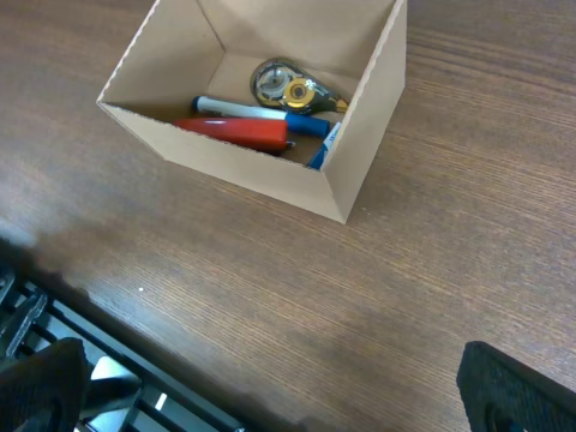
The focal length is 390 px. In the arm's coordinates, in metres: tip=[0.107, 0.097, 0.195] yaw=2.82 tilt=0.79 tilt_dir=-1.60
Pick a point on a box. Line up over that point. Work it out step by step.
Box: pixel (204, 40)
Spot straight below the gripper: (354, 348)
Offset right in the picture ~ -0.121 m
Offset up in the picture ~ 0.275 m
Picture right, in the arm's axes = (cos(yaw), sin(yaw)) = (cos(2.82), sin(2.82)) = (-0.949, 0.316)
Picture up, in the arm's axes = (-sin(yaw), cos(yaw)) = (-0.316, -0.949)
Move = offset right * picture right + offset up * picture up = -0.121 * (-0.949, 0.316) + 0.275 * (-0.316, -0.949) = (0.028, -0.299) m
Target = tip + move = (0.107, 0.097) + (0.028, -0.299) = (0.135, -0.202) m
Length of the move = sqrt(0.028**2 + (-0.299)**2) = 0.300 m
Lined up before moving (within 0.02 m)? 0.300 >= 0.02, so no
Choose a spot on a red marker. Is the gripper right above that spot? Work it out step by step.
Red marker: pixel (258, 133)
Spot straight below the gripper: (354, 348)
Offset right in the picture ~ -0.067 m
Offset up in the picture ~ 0.169 m
Picture right, in the arm's axes = (cos(yaw), sin(yaw)) = (cos(2.82), sin(2.82)) = (-0.949, 0.316)
Picture up, in the arm's axes = (-sin(yaw), cos(yaw)) = (-0.316, -0.949)
Move = offset right * picture right + offset up * picture up = -0.067 * (-0.949, 0.316) + 0.169 * (-0.316, -0.949) = (0.010, -0.182) m
Target = tip + move = (0.107, 0.097) + (0.010, -0.182) = (0.117, -0.085) m
Length of the move = sqrt(0.010**2 + (-0.182)**2) = 0.182 m
Lined up (within 0.02 m)? 0.182 >= 0.02, so no
